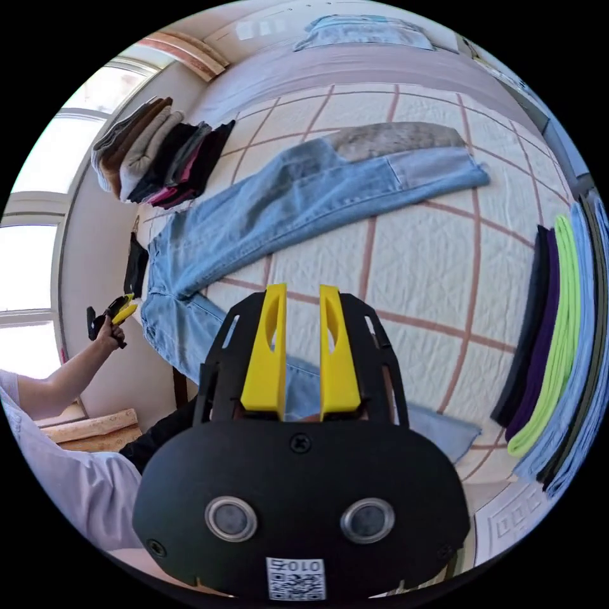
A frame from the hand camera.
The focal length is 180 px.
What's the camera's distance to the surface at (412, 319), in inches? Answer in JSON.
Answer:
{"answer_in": 11.2}
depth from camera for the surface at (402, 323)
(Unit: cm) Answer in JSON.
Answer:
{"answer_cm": 29.2}
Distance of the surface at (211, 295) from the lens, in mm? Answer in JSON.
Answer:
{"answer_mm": 479}
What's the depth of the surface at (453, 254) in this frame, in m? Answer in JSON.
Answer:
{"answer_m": 0.246}
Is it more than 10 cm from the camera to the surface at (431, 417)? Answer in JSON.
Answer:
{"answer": true}
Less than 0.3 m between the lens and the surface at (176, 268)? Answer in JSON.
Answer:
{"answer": false}
